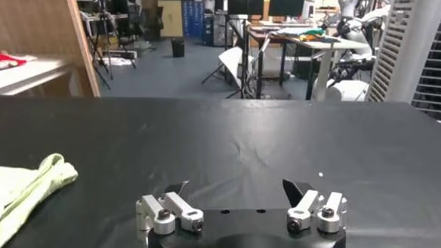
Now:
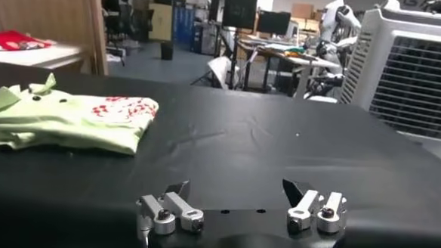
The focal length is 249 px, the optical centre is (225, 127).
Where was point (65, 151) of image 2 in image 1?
out of view
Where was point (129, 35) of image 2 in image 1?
[140, 36]
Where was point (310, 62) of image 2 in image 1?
[332, 45]
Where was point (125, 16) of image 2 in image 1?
[134, 17]
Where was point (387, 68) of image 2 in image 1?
[436, 43]
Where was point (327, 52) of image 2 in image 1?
[350, 30]
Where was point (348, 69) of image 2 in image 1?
[380, 49]
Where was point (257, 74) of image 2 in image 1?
[273, 62]
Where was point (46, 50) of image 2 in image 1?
[19, 68]
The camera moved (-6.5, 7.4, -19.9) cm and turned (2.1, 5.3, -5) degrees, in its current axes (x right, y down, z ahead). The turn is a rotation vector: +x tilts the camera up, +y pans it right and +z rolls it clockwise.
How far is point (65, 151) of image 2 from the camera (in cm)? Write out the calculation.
Match in image 1: out of view, so can't triangulate
Estimated depth ≈ 39.6 cm
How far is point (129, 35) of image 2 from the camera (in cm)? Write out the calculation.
Match in image 1: (140, 36)
Lens distortion: small
With the camera's turn undone = (140, 36) rotated by (-2.1, -5.3, 5) degrees = (123, 35)
Disparity in x = 123 - 129 = -6 px, too small to triangulate
Estimated depth ≈ 624.3 cm
